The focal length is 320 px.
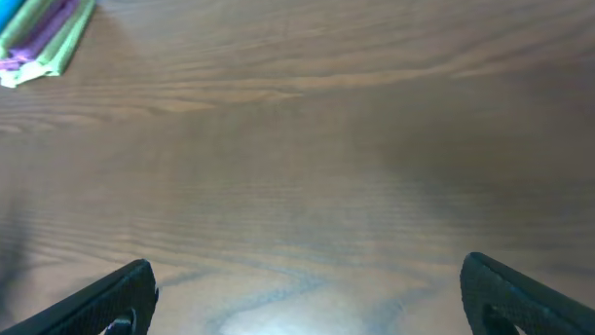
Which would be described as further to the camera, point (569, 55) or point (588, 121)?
point (569, 55)

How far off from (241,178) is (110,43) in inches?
13.65

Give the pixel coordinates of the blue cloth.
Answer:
(1, 8)

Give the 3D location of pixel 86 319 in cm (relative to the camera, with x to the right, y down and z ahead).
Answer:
(-4.5, 3.2, 6.7)

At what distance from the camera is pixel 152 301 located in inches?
3.77

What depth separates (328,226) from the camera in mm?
273

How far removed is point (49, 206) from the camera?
15.73 inches

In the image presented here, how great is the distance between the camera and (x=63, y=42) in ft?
1.631

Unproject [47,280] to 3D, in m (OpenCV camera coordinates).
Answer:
(-0.284, 0.129, 0.358)

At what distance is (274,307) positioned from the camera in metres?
0.265

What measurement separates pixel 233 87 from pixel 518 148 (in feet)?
0.941

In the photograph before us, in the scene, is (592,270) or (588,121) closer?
(592,270)

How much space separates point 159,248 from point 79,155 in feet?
0.653

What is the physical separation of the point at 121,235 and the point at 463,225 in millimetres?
338

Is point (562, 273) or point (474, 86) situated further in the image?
point (474, 86)

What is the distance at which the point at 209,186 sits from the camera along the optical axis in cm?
32.8

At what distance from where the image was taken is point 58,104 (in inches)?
18.50

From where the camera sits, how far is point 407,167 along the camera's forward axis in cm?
26.8
